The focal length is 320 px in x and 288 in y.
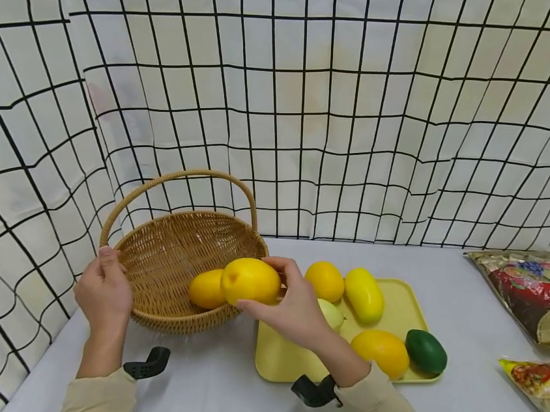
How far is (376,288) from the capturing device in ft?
1.930

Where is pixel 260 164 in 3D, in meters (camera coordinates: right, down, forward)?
(-0.031, -0.099, 0.677)

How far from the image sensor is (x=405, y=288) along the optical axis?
0.629 metres

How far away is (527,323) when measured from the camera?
21.87 inches

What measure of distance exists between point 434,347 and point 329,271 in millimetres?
216

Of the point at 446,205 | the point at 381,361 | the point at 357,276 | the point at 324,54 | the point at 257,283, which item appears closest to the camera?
the point at 257,283

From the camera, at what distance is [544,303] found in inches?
22.61

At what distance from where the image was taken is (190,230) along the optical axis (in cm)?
68.3

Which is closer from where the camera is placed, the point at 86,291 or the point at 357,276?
the point at 86,291

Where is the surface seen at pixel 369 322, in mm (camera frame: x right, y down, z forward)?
(172, 234, 569)

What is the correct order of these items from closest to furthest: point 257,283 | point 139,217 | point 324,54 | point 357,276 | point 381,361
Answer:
1. point 257,283
2. point 381,361
3. point 324,54
4. point 357,276
5. point 139,217

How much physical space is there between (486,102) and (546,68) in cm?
10.2

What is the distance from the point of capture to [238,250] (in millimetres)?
676

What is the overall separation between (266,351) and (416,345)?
0.243 m

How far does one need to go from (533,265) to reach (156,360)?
2.434ft

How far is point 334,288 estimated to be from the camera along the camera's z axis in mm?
593

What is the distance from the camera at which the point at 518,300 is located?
593 mm

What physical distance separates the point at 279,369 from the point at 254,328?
0.089 meters

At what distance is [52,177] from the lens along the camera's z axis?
48.1 centimetres

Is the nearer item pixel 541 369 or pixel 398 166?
pixel 541 369

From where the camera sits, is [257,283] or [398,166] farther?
[398,166]

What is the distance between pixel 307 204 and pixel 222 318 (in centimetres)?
34.1

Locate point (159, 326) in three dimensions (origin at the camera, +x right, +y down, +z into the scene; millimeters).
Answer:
(-164, 191, 474)
